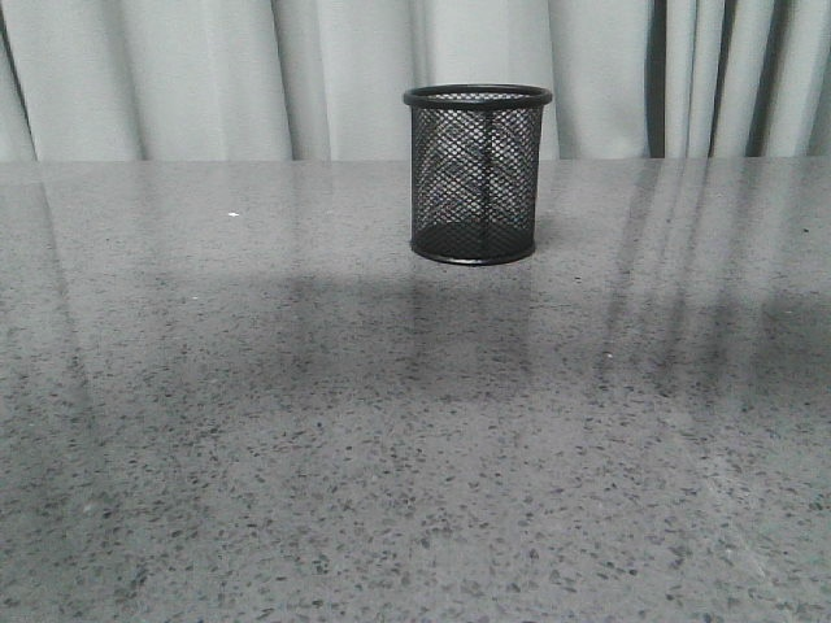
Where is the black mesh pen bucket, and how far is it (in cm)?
(481, 212), 37.0 cm
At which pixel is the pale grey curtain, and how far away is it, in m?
(81, 79), 0.637 m
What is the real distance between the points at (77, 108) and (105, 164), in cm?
5.9
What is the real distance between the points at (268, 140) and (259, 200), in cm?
6.3
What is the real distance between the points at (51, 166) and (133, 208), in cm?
8.8
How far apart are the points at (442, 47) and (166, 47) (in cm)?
29.0
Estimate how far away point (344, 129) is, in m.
0.659
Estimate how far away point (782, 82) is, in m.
0.677
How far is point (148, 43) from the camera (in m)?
0.675
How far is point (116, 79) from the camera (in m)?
0.645
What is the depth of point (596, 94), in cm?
68.7
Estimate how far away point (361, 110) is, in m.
0.650
